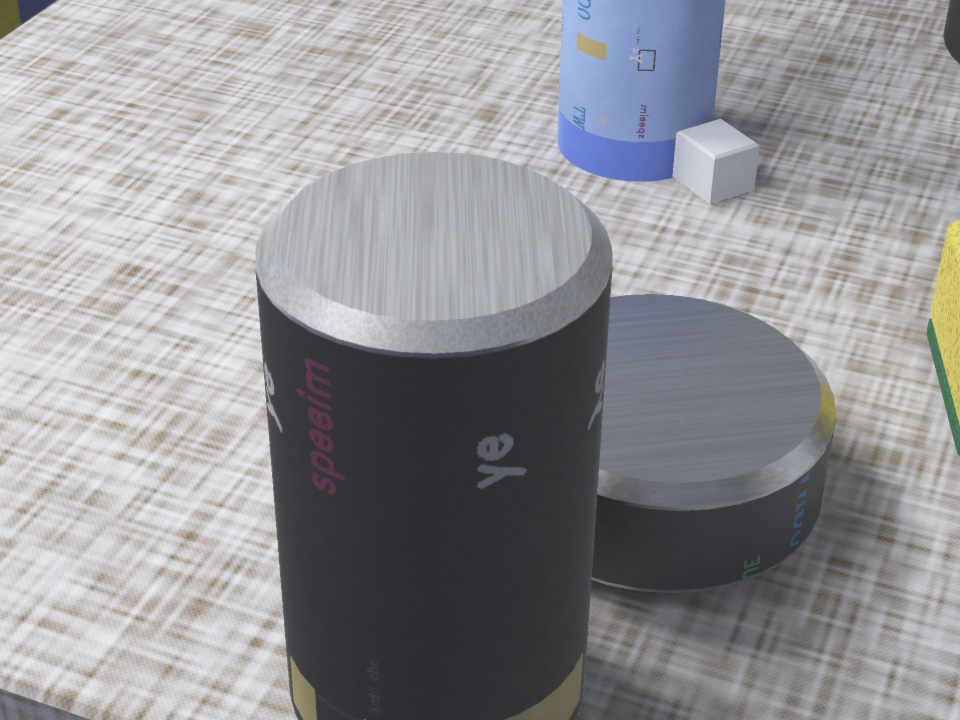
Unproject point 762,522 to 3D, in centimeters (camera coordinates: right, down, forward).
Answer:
(6.6, 3.8, 40.0)

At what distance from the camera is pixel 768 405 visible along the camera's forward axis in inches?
16.32

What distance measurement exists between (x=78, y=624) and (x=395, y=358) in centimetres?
15.0

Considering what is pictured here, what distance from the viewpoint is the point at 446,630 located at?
32.9 cm

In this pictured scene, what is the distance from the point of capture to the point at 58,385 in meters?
0.476

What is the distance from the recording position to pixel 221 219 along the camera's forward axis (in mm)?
547

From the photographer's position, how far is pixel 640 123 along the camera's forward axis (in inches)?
21.89

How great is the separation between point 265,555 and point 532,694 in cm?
9.8

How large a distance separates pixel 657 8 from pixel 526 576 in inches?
10.18

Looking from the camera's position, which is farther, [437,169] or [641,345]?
[641,345]

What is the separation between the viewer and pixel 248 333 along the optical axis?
0.497 m

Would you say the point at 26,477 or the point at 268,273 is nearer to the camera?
the point at 268,273

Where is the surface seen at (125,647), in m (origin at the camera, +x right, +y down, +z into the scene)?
(-0.082, 0.067, 0.396)

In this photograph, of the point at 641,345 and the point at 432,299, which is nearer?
the point at 432,299

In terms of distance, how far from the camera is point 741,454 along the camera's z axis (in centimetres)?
39.9

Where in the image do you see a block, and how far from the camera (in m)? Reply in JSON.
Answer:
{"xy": [715, 161], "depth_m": 0.547}

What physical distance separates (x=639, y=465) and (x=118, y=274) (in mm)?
200

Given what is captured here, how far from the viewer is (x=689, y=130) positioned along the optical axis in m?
0.560
